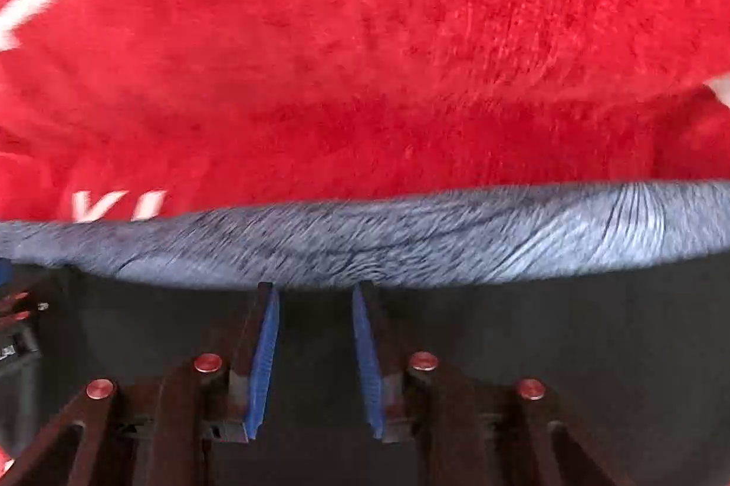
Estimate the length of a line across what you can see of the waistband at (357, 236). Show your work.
Real size ≈ 2.7 cm
Edge pixels: (356, 202), (359, 281)
Size in pixels = sqrt((359 - 356)^2 + (281 - 202)^2) = 79 px
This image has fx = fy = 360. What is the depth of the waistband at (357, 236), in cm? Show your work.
Distance from the camera = focal length * real size / size in pixels = 360 * 2.7 / 79 = 12.3 cm
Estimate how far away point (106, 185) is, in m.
0.193
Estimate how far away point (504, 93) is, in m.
0.101
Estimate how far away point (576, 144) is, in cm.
10.6
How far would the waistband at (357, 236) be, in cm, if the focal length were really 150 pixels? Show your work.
Distance from the camera = focal length * real size / size in pixels = 150 * 2.7 / 79 = 5.1 cm
